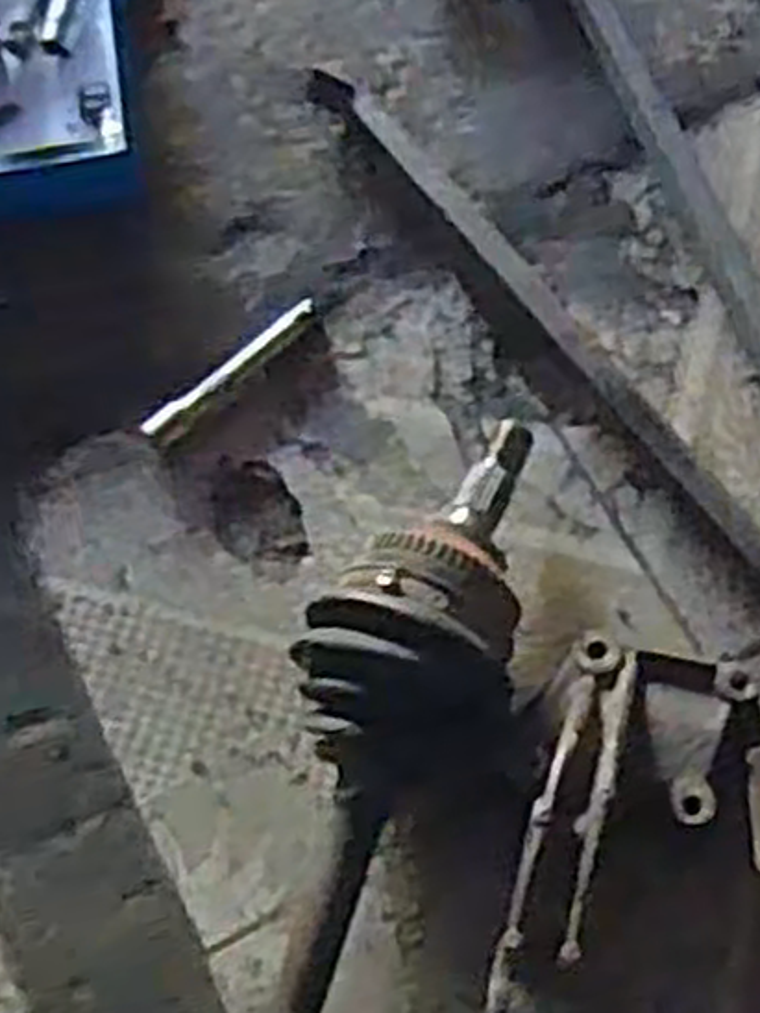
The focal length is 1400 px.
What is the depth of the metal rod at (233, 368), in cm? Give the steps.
Endpoints: (148, 439), (316, 311)
Real size: about 12.4 cm
Size in the image = sqrt((316 - 148)^2 + (439 - 311)^2) = 211 px
Depth = focal length * real size / size in the image = 1400 * 12.4 / 211 = 82.3 cm
